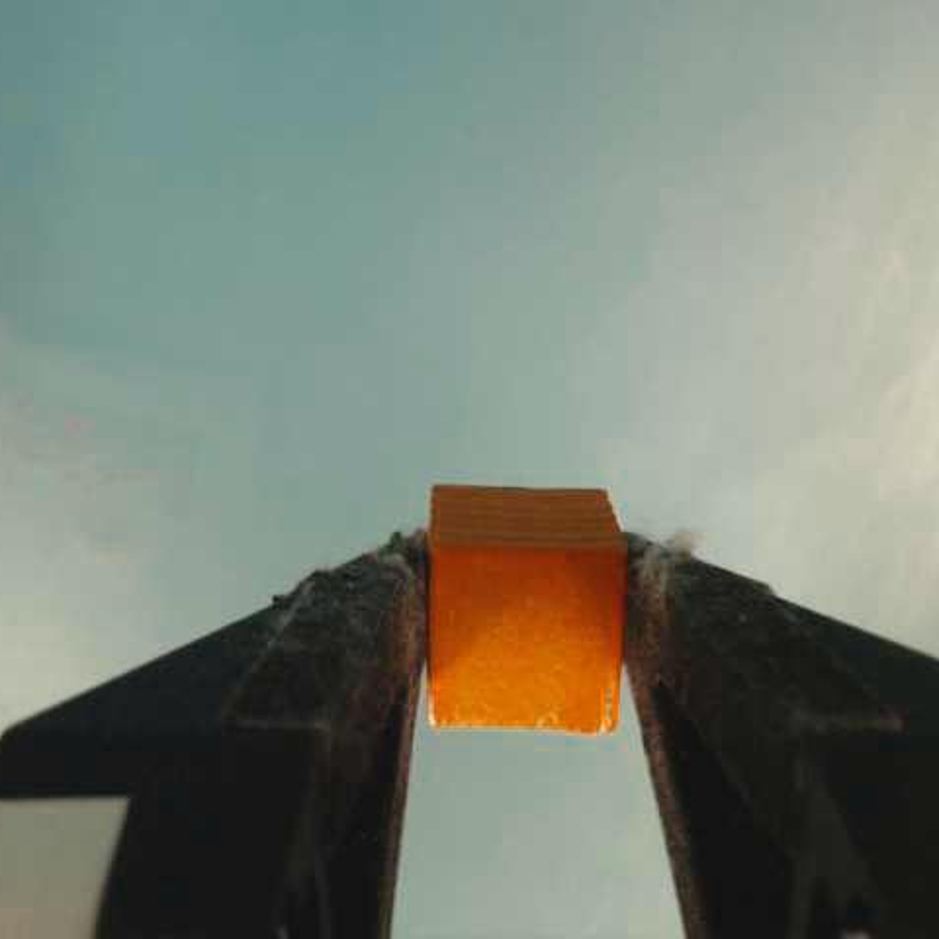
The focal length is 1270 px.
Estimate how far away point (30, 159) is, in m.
0.345
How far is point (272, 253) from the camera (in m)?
0.363
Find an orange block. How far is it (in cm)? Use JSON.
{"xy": [525, 626], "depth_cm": 14.2}
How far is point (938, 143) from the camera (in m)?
0.364
